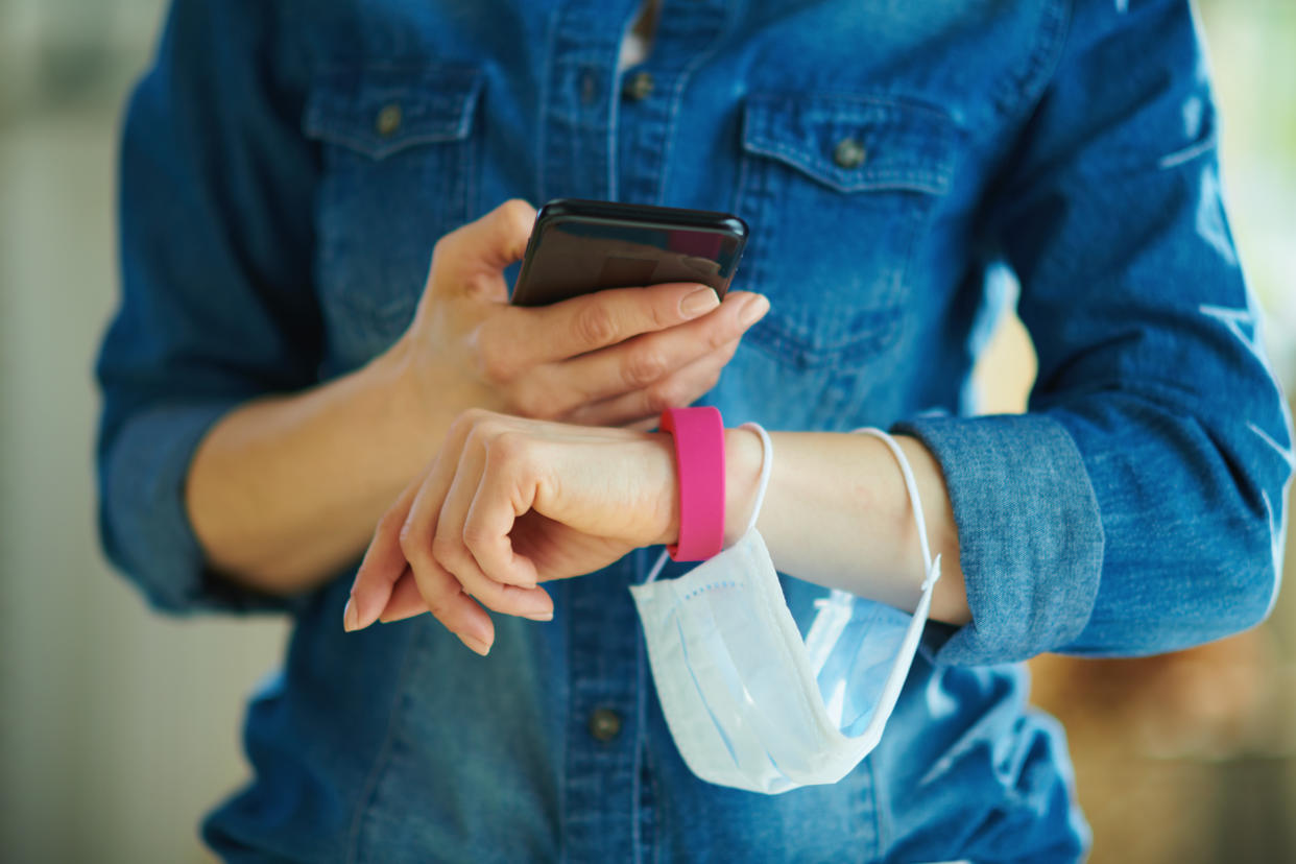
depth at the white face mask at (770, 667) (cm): 52
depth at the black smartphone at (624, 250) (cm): 49
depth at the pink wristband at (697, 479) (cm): 50
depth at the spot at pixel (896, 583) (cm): 55
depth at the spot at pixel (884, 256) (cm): 61
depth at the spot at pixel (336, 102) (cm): 68
